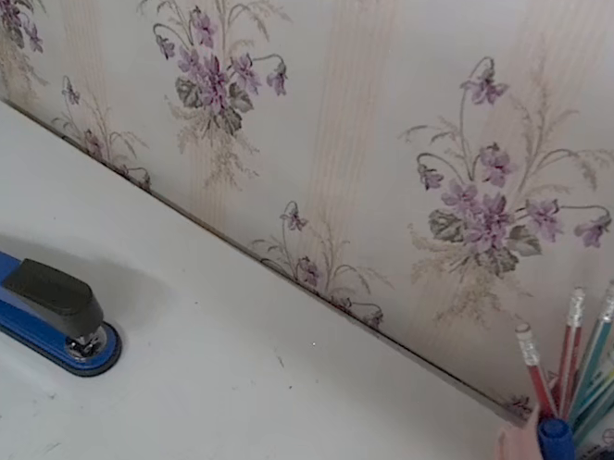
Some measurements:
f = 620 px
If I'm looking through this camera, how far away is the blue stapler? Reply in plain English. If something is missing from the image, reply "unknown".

About 15.8 inches.

